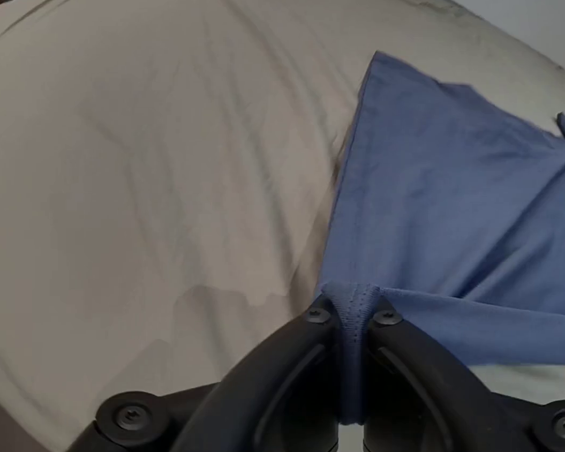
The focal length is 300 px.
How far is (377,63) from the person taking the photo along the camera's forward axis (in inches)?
16.44

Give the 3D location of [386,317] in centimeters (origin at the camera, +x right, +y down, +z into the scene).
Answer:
(3.0, 2.9, 8.8)

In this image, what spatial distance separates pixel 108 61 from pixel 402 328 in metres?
0.43

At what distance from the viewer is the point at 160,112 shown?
299 millimetres

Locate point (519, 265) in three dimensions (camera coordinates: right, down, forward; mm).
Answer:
(221, 51, 232)

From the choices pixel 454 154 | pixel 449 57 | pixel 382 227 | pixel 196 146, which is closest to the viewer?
pixel 382 227

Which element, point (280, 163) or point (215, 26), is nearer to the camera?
point (280, 163)

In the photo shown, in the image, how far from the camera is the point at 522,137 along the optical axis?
0.37 m

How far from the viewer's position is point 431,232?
0.26m

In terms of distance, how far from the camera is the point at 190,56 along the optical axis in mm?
357

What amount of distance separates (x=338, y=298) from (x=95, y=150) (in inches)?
10.77

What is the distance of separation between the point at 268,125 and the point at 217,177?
8.6cm

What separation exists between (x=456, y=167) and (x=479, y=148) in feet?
0.23

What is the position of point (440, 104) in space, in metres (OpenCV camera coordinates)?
(0.231, -0.176, 0.381)

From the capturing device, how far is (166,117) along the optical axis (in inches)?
11.67

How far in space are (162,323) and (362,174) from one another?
0.720ft

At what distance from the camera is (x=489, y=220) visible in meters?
0.26

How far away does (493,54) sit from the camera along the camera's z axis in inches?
24.48

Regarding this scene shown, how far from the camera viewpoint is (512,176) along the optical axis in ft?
1.01

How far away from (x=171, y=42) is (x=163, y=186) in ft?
0.82

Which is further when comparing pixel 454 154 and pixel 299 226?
pixel 454 154

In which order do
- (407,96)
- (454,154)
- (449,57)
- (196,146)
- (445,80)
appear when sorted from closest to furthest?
1. (196,146)
2. (454,154)
3. (407,96)
4. (445,80)
5. (449,57)

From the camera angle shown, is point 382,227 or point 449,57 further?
point 449,57
